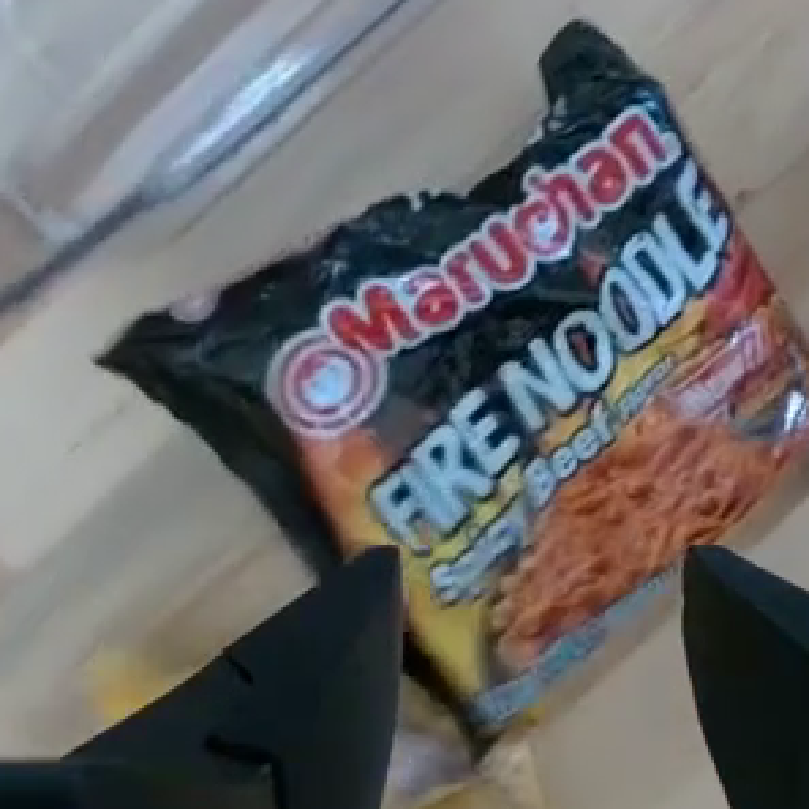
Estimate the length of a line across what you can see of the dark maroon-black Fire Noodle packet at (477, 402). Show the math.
True span ≈ 11.9 cm
Edge pixels: (295, 547), (728, 203)
Span in pixels = sqrt((728 - 295)^2 + (547 - 203)^2) = 553 px
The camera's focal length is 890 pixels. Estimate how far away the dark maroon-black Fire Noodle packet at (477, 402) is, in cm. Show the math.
Depth = focal length * true span / span in pixels = 890 * 11.9 / 553 = 19.2 cm
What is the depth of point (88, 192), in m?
0.213
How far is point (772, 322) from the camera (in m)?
0.198
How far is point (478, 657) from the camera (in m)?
0.194
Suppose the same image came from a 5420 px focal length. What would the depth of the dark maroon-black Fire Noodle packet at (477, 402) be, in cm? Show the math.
Depth = focal length * true span / span in pixels = 5420 * 11.9 / 553 = 116.6 cm
